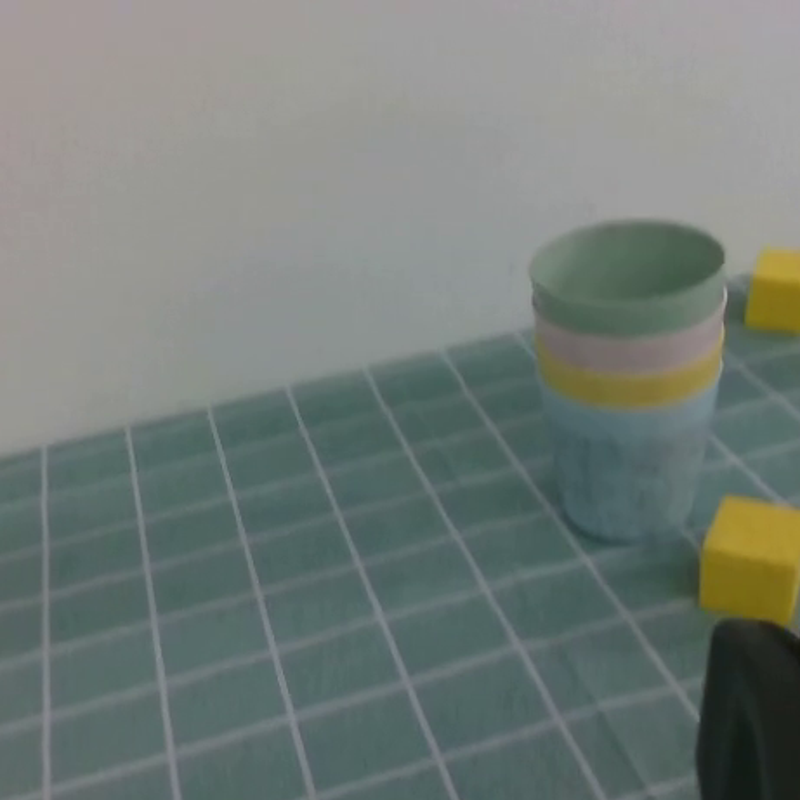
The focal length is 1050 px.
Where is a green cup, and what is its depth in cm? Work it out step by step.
Pixel: (627, 278)
Opposite edges: (531, 278), (722, 278)
Apparent span = 722 − 531 = 191 px
Real span ≈ 7.6 cm
Depth = focal length × real span ÷ apparent span = 1050 × 7.6 ÷ 191 = 41.8 cm
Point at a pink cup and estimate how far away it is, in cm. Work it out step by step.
Pixel: (603, 354)
Opposite edges: (547, 348), (723, 329)
Apparent span = √((723 − 547)² + (348 − 329)²) = 177 px
Real span ≈ 6.8 cm
Depth = focal length × real span ÷ apparent span = 1050 × 6.8 ÷ 177 = 40.3 cm
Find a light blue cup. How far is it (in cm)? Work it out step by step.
Pixel: (627, 460)
Opposite edges: (556, 464), (704, 455)
Apparent span = √((704 − 556)² + (464 − 455)²) = 148 px
Real span ≈ 6.3 cm
Depth = focal length × real span ÷ apparent span = 1050 × 6.3 ÷ 148 = 44.7 cm
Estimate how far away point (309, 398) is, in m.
0.619
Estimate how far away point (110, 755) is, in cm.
41.1
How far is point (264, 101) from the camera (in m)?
0.540
